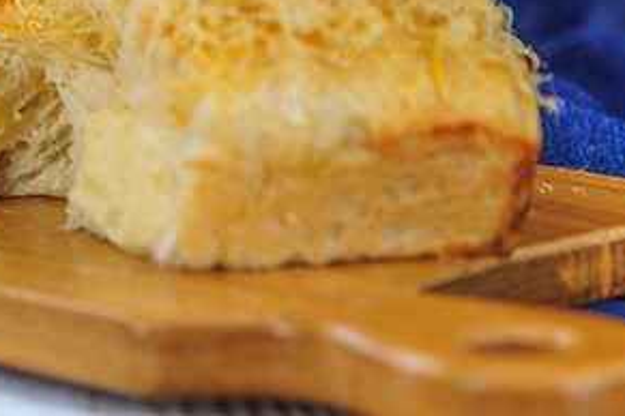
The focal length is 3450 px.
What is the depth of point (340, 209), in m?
0.770
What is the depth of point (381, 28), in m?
0.773
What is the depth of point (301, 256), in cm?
76.9
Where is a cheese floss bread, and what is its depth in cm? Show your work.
Pixel: (306, 101)
Endpoints: (86, 114), (538, 97)
Apparent size = √((538 − 86)² + (114 − 97)²) = 452 px
True size ≈ 10.1 cm
Depth = focal length × true size / apparent size = 3450 × 10.1 / 452 = 77.1 cm
